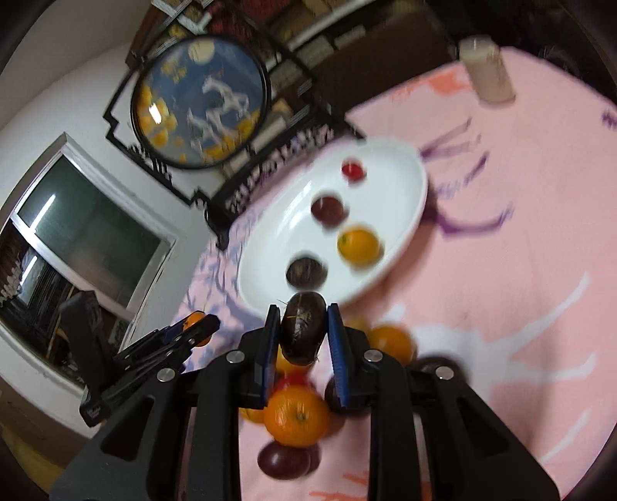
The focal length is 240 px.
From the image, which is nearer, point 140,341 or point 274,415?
point 274,415

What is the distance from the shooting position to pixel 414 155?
204 millimetres

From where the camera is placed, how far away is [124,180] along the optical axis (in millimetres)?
1031

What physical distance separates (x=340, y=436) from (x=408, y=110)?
458mm

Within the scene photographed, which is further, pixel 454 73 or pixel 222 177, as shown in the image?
pixel 222 177

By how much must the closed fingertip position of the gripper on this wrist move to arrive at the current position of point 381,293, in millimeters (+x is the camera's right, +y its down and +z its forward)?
(63, -2, 60)

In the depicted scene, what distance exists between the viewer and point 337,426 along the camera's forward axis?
0.14m

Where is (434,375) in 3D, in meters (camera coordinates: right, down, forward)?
(0.043, 0.041, 0.062)

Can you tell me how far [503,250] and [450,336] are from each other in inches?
2.93

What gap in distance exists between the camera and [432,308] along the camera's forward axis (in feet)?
0.49

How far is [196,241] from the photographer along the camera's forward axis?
1.35 m

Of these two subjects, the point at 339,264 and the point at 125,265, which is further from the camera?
the point at 125,265

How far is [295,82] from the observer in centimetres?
94.9

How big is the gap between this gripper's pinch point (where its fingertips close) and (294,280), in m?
0.11

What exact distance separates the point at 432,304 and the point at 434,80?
46.3 cm

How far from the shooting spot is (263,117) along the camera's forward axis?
0.41 meters

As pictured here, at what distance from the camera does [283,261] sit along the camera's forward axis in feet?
1.02

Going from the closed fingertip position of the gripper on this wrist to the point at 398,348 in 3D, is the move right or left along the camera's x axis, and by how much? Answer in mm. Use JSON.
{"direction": "right", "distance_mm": 55}

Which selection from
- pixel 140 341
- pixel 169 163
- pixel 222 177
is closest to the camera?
pixel 140 341

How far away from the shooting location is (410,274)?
0.18 meters

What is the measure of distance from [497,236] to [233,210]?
525mm

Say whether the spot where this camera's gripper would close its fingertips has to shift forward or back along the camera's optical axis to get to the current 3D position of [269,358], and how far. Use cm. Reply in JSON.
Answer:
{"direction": "back", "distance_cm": 5.0}

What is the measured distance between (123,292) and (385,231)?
4.663ft

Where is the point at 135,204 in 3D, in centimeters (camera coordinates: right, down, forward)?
(-99.3, -27.4, 111.2)

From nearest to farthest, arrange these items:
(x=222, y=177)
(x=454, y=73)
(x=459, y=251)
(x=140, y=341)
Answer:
(x=459, y=251)
(x=140, y=341)
(x=454, y=73)
(x=222, y=177)

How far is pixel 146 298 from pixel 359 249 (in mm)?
1328

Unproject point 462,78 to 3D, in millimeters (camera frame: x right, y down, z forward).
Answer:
(293, -325, 278)
